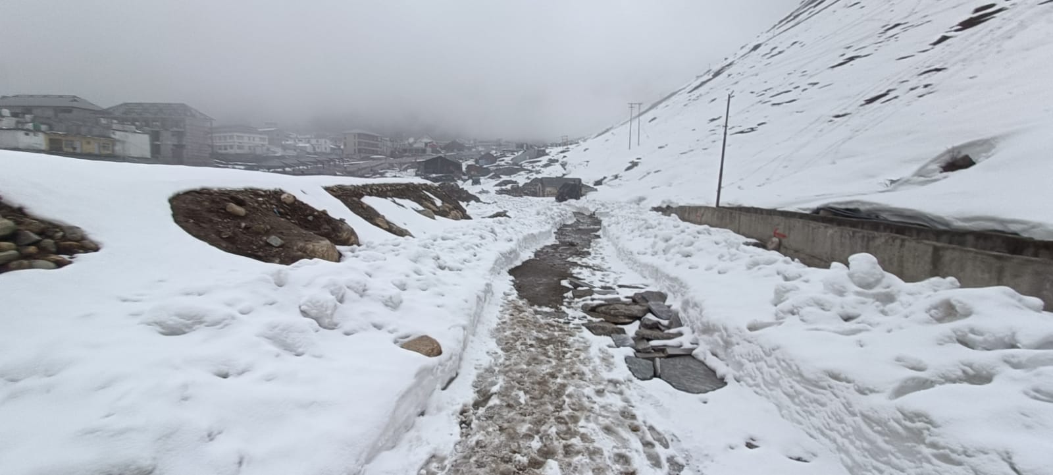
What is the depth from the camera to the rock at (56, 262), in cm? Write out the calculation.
Edges: (41, 259), (72, 260)
Real size parallel to the image plane ≈ 31.9 cm
Size in pixels = √((72 − 41)² + (260 − 259)²) = 31 px
Focal length ≈ 390 px
Depth = focal length × real size ÷ size in pixels = 390 × 31.9 ÷ 31 = 401.3 cm
